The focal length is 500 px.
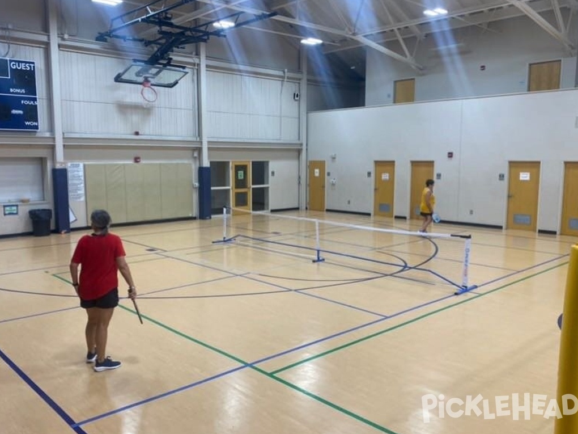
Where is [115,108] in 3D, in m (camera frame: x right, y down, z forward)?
(-5.64, -3.53, 16.26)

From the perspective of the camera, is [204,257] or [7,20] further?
[7,20]

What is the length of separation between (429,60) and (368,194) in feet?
18.8

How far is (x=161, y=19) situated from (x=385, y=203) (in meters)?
10.5

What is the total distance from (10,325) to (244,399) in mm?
3888

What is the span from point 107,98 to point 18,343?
11661mm

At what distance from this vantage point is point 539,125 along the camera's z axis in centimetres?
1524

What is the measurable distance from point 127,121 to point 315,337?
12.7 metres

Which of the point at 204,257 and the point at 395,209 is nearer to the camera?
the point at 204,257

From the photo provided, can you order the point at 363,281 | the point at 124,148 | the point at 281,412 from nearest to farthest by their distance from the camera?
the point at 281,412 → the point at 363,281 → the point at 124,148

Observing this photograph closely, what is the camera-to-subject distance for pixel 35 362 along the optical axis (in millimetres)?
5442

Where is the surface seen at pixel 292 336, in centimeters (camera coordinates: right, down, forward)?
(4, 150, 627)

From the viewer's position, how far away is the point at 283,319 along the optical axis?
6.93 m

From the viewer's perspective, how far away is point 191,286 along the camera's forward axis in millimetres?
8709

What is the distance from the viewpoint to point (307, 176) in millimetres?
22564

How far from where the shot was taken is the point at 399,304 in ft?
25.2

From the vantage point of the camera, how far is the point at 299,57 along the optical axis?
21696 mm

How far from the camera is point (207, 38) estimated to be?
1520 cm

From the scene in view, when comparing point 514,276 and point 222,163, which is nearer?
point 514,276

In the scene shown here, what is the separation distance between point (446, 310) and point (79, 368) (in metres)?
5.01

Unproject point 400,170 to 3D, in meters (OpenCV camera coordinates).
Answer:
(4.22, -1.75, 18.91)

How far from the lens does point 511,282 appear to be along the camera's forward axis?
9104 mm

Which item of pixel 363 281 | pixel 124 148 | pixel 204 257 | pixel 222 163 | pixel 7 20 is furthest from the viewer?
pixel 222 163
